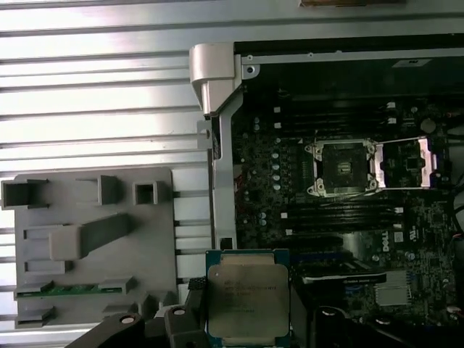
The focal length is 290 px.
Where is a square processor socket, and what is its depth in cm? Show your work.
Position in the image: (346, 168)
Edge pixels: (314, 169), (380, 165)
Size in pixels = sqrt((380 - 314)^2 + (169 - 165)^2) = 66 px
Physical size: about 8.4 cm
Depth = focal length * physical size / size in pixels = 290 * 8.4 / 66 = 36.9 cm
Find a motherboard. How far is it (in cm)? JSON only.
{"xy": [338, 180], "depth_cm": 37.7}
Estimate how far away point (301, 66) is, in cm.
24.5
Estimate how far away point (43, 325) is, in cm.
36.7
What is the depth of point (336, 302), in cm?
37.3
